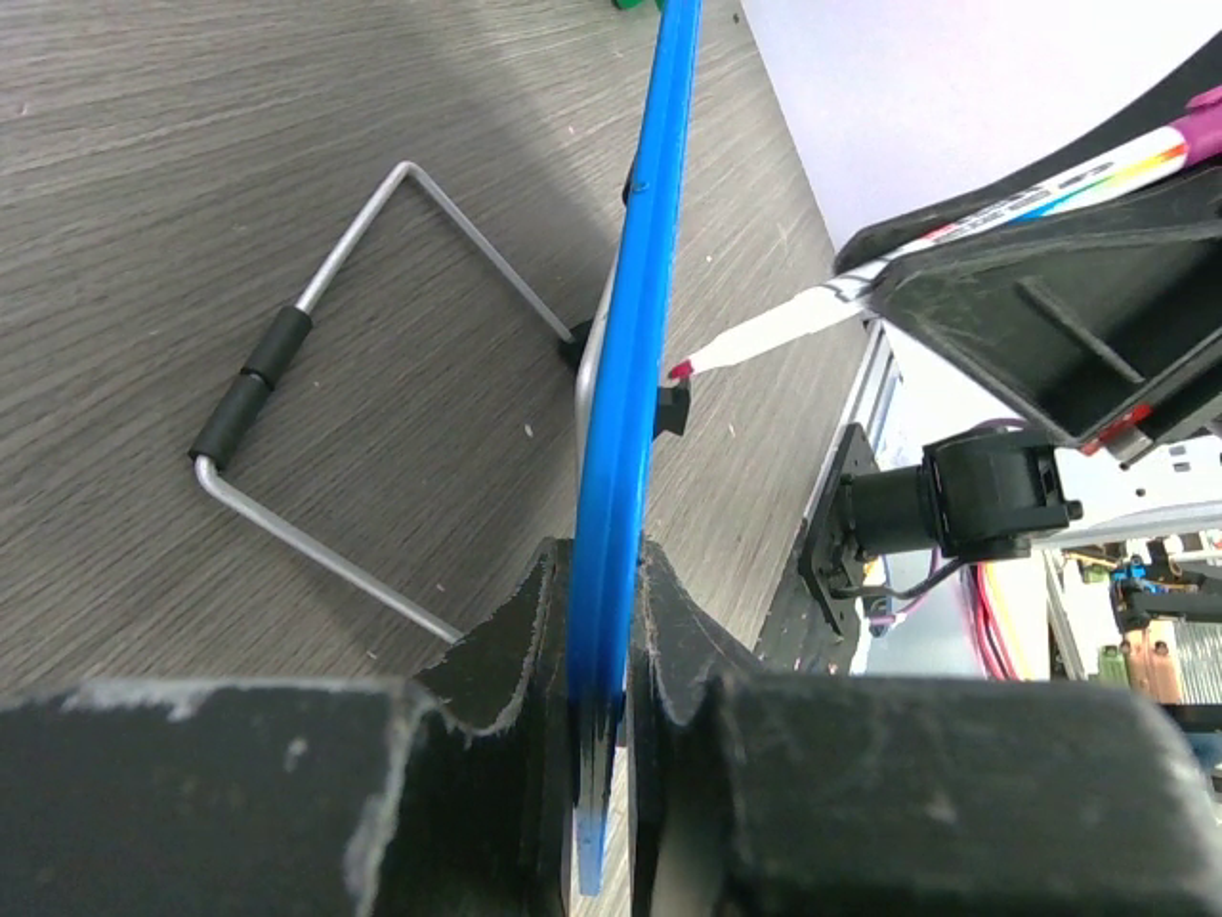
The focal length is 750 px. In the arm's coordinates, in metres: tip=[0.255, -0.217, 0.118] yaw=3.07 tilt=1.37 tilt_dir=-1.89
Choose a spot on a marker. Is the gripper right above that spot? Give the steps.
Marker: pixel (1173, 148)
Where the gripper would land: (304, 614)
Offset right in the image ≈ 0.074 m
Offset up in the image ≈ 0.092 m
Image right, in the arm's axes = (cos(yaw), sin(yaw)) = (cos(3.07), sin(3.07)) = (-0.997, 0.072)
Image up, in the arm's axes = (-sin(yaw), cos(yaw)) = (-0.072, -0.997)
Move = offset right × image right + offset up × image up = 0.074 × (-0.997, 0.072) + 0.092 × (-0.072, -0.997) = (-0.080, -0.086) m
Goal = tip + move = (0.255, -0.217) + (-0.080, -0.086) = (0.175, -0.303) m
Distance to move = √((-0.080)² + (-0.086)²) = 0.117 m
Lined up (within 0.02 m)? 0.117 ≥ 0.02, so no
